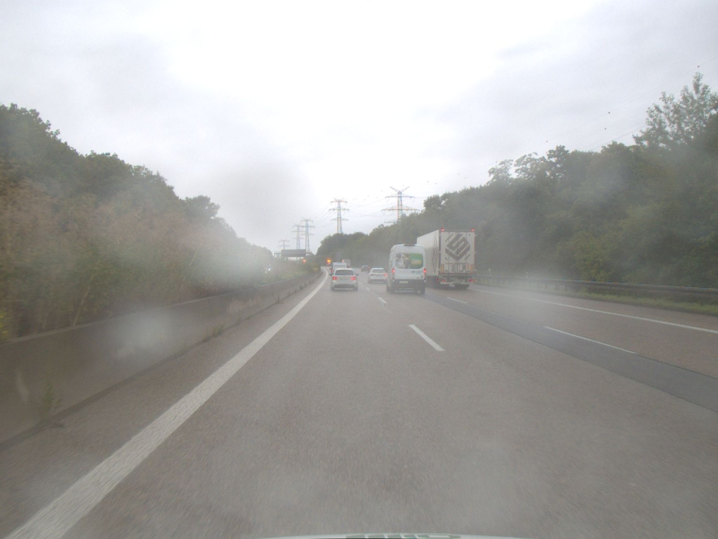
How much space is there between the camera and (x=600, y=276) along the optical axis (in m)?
42.2

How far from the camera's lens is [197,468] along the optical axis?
5525 millimetres

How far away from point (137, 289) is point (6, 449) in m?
4.49

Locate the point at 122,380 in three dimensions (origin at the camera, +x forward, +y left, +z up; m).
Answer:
(9.18, 2.98, -1.34)

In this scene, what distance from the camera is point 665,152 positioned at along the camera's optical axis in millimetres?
35710

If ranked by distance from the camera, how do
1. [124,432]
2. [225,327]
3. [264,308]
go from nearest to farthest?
1. [124,432]
2. [225,327]
3. [264,308]

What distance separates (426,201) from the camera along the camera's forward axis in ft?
161

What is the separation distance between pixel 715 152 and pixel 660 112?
3.27m

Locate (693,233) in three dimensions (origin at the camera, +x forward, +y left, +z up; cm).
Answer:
(3424, -1588, 164)

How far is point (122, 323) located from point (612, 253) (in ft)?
124

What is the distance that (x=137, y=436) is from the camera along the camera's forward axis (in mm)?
6582

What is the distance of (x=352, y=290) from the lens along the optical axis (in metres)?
45.0

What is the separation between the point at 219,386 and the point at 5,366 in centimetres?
343

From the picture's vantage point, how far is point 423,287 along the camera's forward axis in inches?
1578

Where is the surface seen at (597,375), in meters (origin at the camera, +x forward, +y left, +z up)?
(10.44, -3.45, -1.46)

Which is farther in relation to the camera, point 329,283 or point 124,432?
point 329,283

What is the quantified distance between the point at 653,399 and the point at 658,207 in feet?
102

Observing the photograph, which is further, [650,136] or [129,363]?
[650,136]

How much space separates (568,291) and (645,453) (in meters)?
36.6

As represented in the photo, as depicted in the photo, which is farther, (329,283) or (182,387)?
(329,283)

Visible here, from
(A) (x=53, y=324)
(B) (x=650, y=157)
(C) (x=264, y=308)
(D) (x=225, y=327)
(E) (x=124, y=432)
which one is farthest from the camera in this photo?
(B) (x=650, y=157)

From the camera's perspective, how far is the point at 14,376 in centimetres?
658

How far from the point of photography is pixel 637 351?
13557 mm
